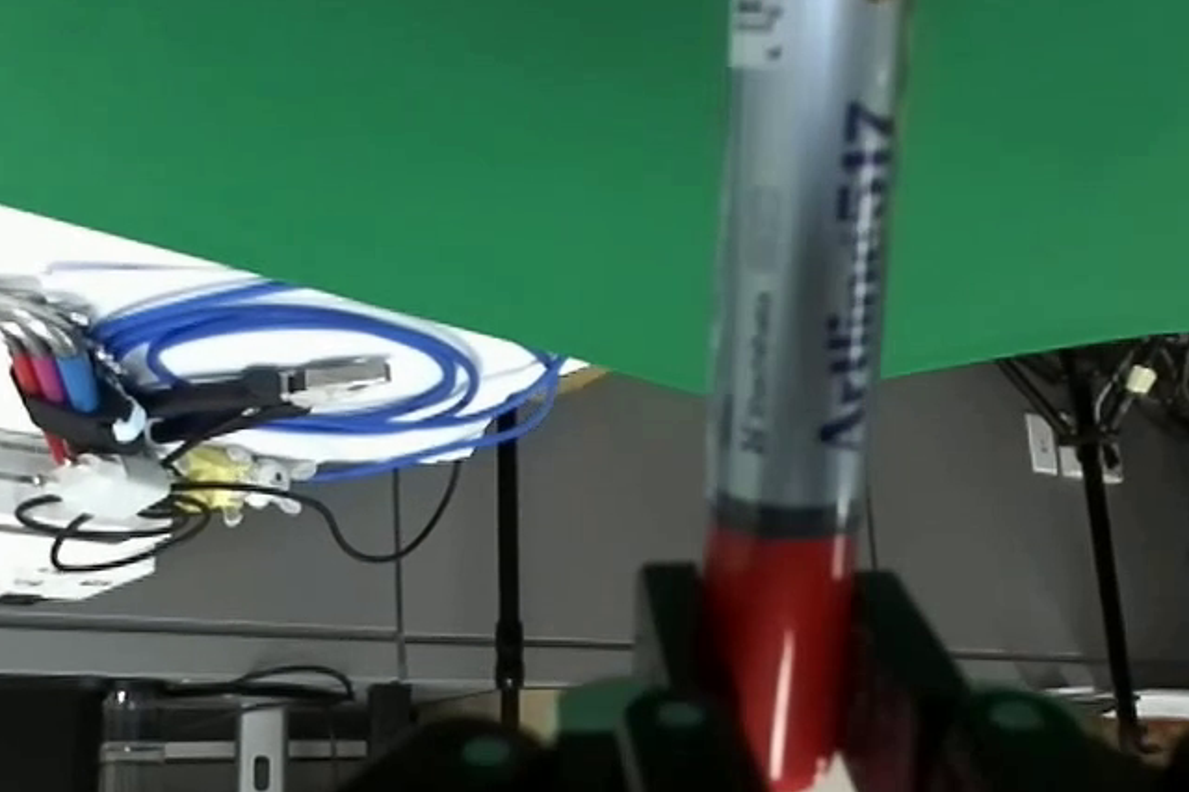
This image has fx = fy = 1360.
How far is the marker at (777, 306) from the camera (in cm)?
14.2
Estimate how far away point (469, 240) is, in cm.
50.3
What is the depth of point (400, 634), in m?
1.817
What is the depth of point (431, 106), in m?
0.408
